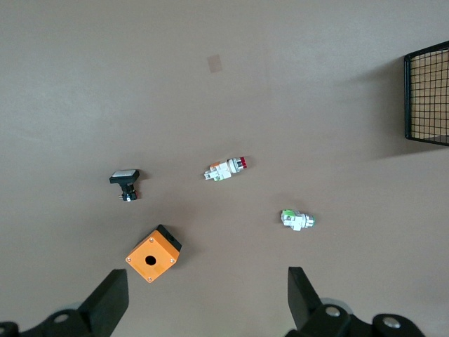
1. In the camera image, the green-capped button at (298, 220) is absent from which side of the black button at (125, 182): left or right?
left
2. In a horizontally mirrored copy of this shot, the black button at (125, 182) sits on which side of the green-capped button at (298, 220), left or right?
right
